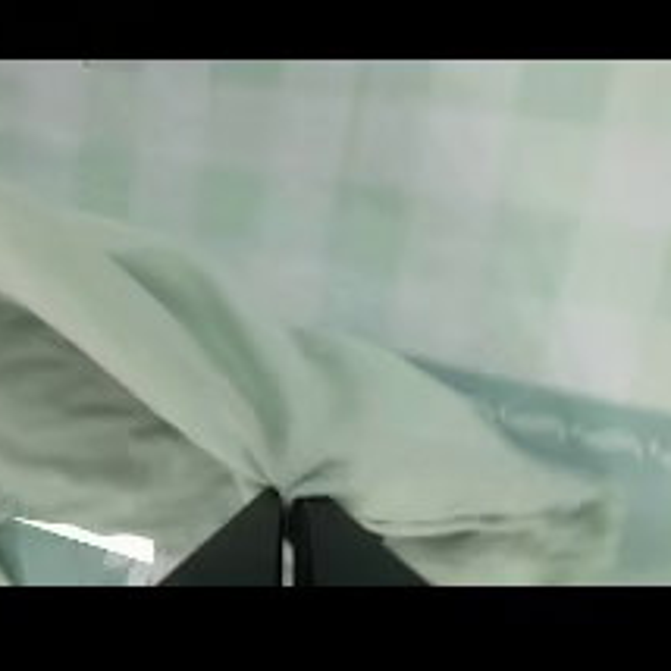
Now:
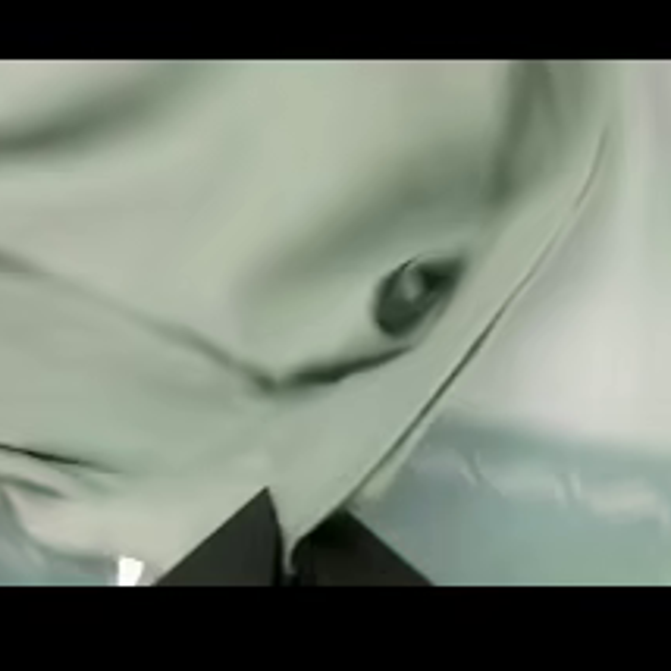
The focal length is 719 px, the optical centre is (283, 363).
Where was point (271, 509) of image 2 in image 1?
on the gripper
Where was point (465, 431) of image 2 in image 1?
[493, 389]
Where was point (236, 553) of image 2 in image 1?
on the gripper
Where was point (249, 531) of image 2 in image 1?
on the gripper
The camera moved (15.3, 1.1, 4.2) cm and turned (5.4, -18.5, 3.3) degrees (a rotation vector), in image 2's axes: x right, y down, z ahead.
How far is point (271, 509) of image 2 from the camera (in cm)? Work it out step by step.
Same point in image 1: it moves with the camera, so can't triangulate
Depth by eye ≈ 17.4 cm
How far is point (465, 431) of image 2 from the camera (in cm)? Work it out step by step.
Same point in image 1: (493, 389)
Lens distortion: small
Without the rotation = (493, 389) rotated by (-5.4, 18.5, -3.3) degrees = (789, 446)
Shift in x = 789 - 465 = 324 px
Pixels from centre = 789 - 283 = 506 px
Depth = (focal length × move right - pixels from centre × move ahead) / shift = (719 × 15.3 - 506 × 4.2) / 324 = (11000.7 - 2125.2) / 324 = 8875.5 / 324 = 27.4 cm
